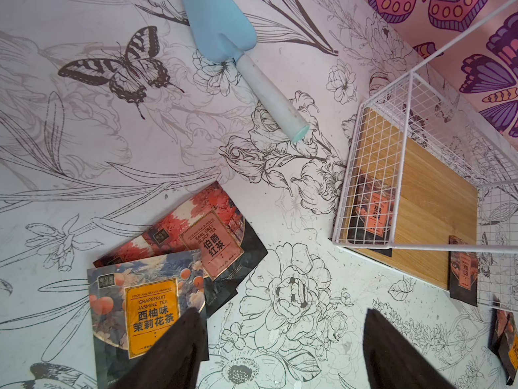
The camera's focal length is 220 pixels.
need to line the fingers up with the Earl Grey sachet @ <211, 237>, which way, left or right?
Left.

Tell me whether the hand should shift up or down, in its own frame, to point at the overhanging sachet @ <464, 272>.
Down.

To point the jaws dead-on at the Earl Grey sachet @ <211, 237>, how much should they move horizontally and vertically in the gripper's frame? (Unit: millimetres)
69 mm left, 39 mm down.

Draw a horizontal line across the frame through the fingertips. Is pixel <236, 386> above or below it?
Below.

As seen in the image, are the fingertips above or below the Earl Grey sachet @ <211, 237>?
Below.

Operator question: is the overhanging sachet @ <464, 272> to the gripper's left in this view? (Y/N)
N.

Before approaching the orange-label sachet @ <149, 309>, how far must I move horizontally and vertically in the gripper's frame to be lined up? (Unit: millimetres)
108 mm left, 69 mm down.

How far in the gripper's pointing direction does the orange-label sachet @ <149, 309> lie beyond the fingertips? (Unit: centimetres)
5.8 cm.

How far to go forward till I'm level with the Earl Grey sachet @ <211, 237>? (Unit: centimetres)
10.7 cm.

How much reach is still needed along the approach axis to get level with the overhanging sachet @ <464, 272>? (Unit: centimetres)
20.2 cm.

